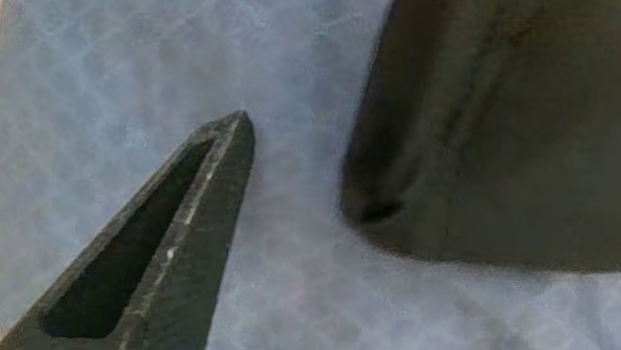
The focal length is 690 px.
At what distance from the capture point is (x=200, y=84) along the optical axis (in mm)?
155

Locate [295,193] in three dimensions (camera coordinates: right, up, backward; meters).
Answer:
(-0.003, -0.004, -0.156)

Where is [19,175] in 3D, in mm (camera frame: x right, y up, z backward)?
(-66, 0, -174)

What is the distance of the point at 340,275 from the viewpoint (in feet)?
0.522

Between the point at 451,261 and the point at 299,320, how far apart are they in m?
0.039

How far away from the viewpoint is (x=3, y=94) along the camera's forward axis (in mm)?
175

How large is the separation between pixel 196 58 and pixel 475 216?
0.227ft

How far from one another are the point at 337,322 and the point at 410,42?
6.9 cm

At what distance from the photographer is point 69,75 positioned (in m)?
0.164

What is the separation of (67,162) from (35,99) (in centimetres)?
1.7

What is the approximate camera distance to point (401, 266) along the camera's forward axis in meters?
0.157

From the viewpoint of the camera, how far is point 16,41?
0.564 ft

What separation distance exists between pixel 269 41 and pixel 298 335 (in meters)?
0.067

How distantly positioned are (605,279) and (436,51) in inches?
2.98

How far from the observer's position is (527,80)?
14.1 centimetres

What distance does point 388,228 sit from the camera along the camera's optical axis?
0.474 ft

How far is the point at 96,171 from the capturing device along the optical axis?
163 millimetres

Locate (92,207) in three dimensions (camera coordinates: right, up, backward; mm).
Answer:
(-47, -7, -164)
